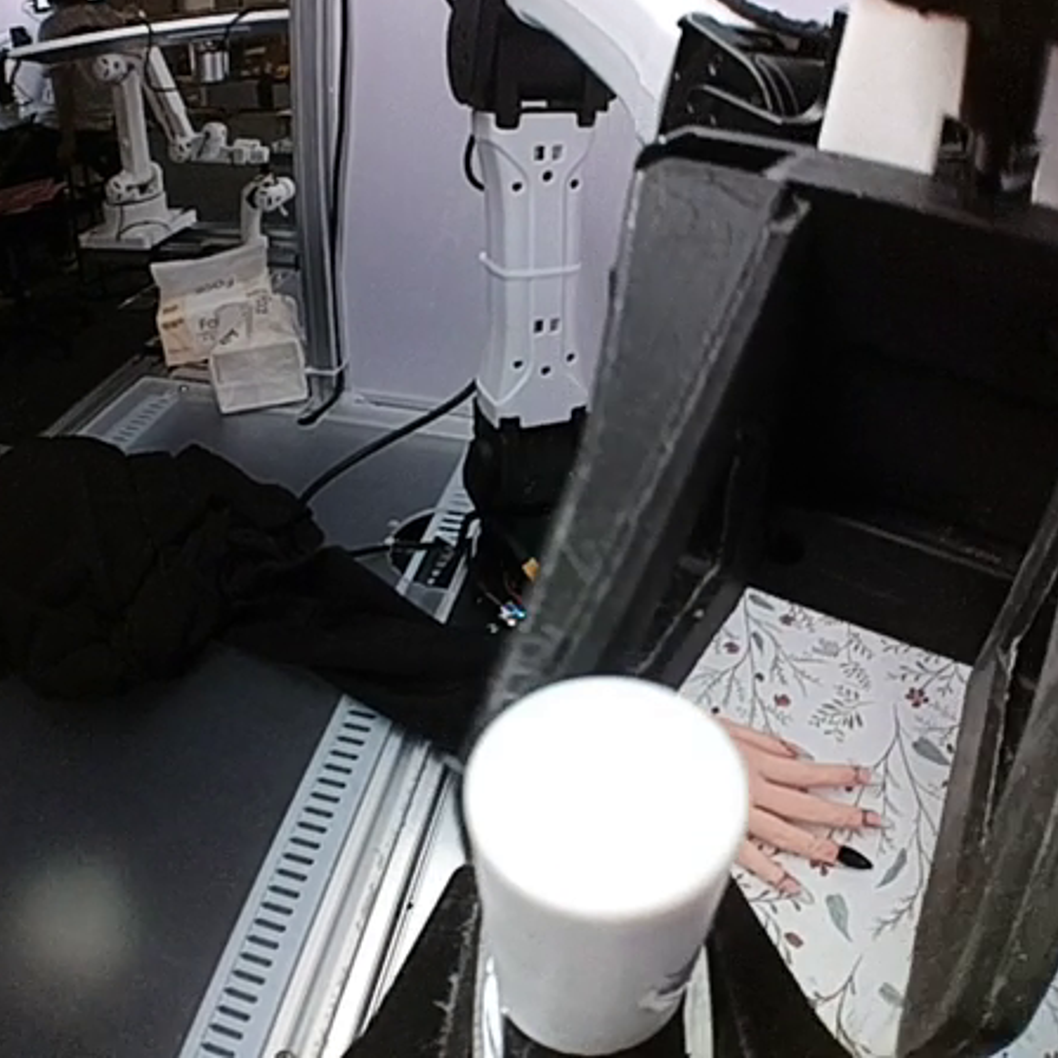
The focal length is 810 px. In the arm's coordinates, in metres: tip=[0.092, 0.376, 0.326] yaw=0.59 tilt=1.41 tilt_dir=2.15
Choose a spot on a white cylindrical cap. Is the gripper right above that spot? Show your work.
White cylindrical cap: pixel (570, 934)
Where the gripper would land: (591, 897)
Gap right in the image ≈ -0.005 m
Gap up in the image ≈ -0.024 m
Image right, in the arm's axes = (cos(yaw), sin(yaw)) = (cos(0.59), sin(0.59)) = (0.831, 0.556)
Image up, in the arm's axes = (-sin(yaw), cos(yaw)) = (-0.556, 0.831)
Move = gap right × image right + gap up × image up = -0.005 × (0.831, 0.556) + (-0.024) × (-0.556, 0.831) = (0.009, -0.023) m
Target = tip + move = (0.092, 0.376) + (0.009, -0.023) = (0.101, 0.353) m
Distance to move = √(0.009² + (-0.023)²) = 0.025 m
Lined up (within 0.02 m)? 0.025 ≥ 0.02, so no
